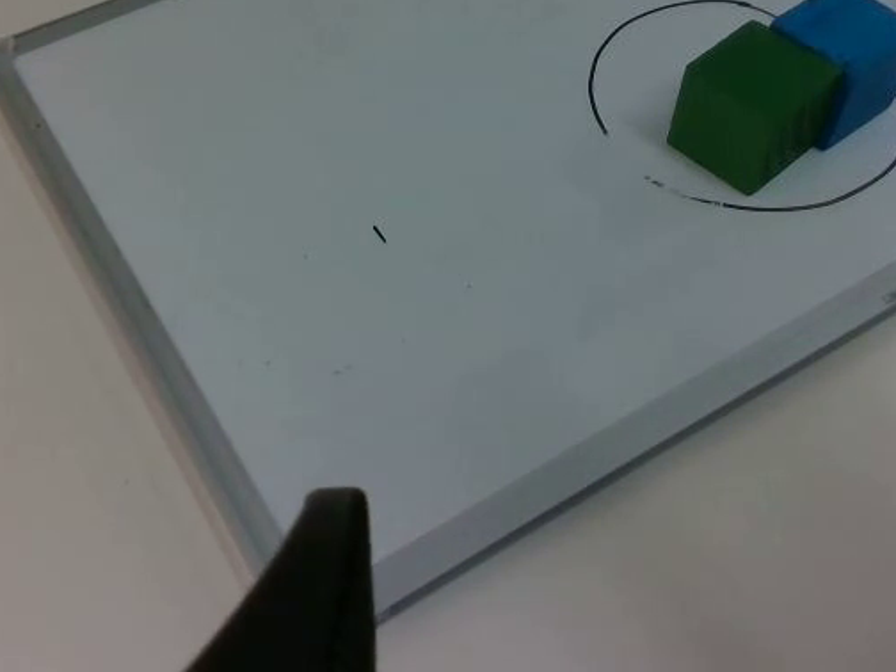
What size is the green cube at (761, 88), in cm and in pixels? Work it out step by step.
Real size ~ 6.8 cm
Opposite edges: (708, 170), (792, 42)
Size in pixels = sqrt((792 - 708)**2 + (170 - 42)**2) = 153 px
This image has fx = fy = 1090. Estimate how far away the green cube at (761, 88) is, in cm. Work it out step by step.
Depth = focal length * real size / size in pixels = 1090 * 6.8 / 153 = 48.4 cm
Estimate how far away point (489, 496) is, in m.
0.419
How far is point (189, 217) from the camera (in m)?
0.519
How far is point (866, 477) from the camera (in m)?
0.420
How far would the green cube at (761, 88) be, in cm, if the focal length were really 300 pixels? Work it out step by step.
Depth = focal length * real size / size in pixels = 300 * 6.8 / 153 = 13.3 cm
